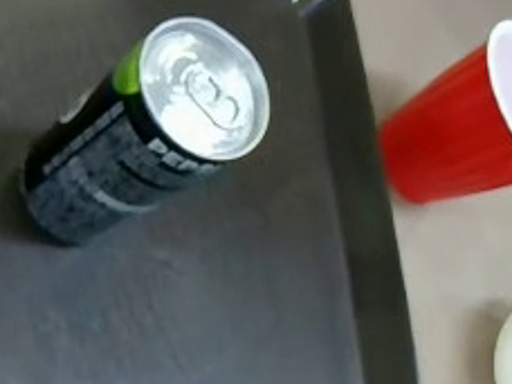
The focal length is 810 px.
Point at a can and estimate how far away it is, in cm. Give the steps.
Position in the image: (144, 131)
Edges: (95, 88), (189, 184)
Apparent span = sqrt((189 - 95)**2 + (184 - 88)**2) = 134 px
Real span ~ 4.7 cm
Distance = focal length * real span / apparent span = 810 * 4.7 / 134 = 28.4 cm
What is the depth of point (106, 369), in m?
0.355
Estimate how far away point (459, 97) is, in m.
0.440
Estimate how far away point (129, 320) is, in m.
0.369
